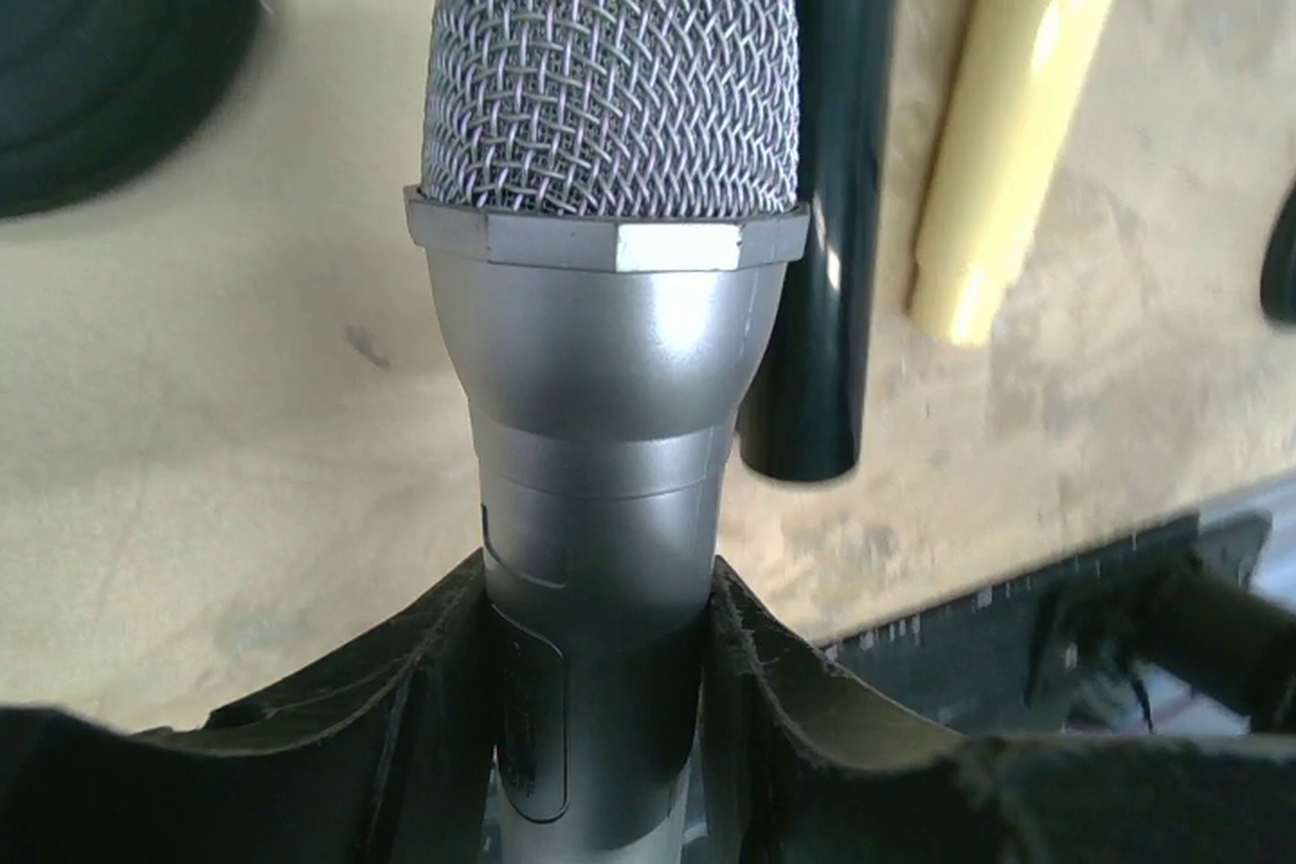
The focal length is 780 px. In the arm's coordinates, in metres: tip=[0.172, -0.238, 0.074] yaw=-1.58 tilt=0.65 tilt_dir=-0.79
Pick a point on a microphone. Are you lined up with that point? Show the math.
Microphone: at (607, 220)
Going straight down, the gripper lands at: (488, 443)
Gap right in the picture ≈ -0.020 m, after correcting for the viewing angle (in raw pixels, the point is right of the landing spot)
Gap up in the picture ≈ 0.070 m
Picture right, in the arm's axes = (cos(yaw), sin(yaw)) = (cos(-1.58), sin(-1.58)) = (-0.009, -1.000)
Picture up, in the arm's axes = (-sin(yaw), cos(yaw)) = (1.000, -0.009)
Move = gap right × picture right + gap up × picture up = -0.020 × (-0.009, -1.000) + 0.070 × (1.000, -0.009) = (0.070, 0.019) m
New position = tip + move = (0.172, -0.238) + (0.070, 0.019) = (0.242, -0.219) m
Distance to move = √(0.070² + 0.019²) = 0.073 m
Lined up (within 0.02 m)? 0.073 ≥ 0.02, so no
